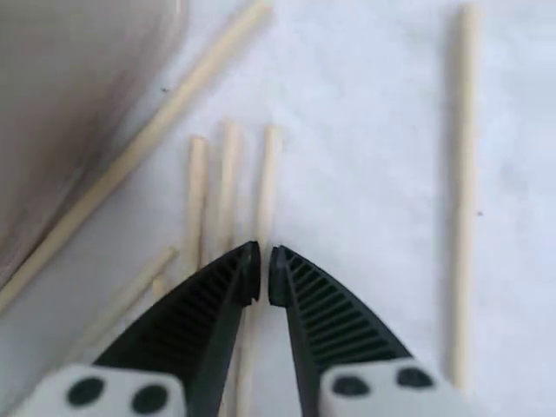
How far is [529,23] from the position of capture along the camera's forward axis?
0.101m

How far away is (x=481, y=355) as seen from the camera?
0.137m

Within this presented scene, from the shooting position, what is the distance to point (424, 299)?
13.5 cm

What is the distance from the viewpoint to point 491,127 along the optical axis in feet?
0.368

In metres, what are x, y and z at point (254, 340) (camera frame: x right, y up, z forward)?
(-0.008, -0.055, 0.156)

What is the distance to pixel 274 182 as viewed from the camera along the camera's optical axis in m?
0.132

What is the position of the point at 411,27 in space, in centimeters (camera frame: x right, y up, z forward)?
(3.8, 4.8, 10.8)

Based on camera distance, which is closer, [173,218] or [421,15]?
[421,15]

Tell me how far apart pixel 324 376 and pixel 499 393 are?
0.327 feet

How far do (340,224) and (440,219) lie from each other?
3.1 centimetres

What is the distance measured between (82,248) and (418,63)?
14.0 centimetres

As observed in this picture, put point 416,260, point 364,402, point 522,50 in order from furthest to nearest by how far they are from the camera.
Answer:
point 416,260 > point 522,50 > point 364,402

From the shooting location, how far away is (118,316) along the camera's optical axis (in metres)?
0.167

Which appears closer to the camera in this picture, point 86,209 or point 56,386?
point 56,386

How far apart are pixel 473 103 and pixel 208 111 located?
0.261 feet

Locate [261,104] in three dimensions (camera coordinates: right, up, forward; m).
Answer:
(-0.004, 0.031, 0.125)

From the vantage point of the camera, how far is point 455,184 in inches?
4.70

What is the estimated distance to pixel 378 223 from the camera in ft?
0.425

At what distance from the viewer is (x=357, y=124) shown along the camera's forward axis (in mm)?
120

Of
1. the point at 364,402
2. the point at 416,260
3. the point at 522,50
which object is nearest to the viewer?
the point at 364,402

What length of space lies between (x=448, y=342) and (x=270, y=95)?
10.4 cm

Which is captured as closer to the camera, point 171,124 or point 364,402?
point 364,402
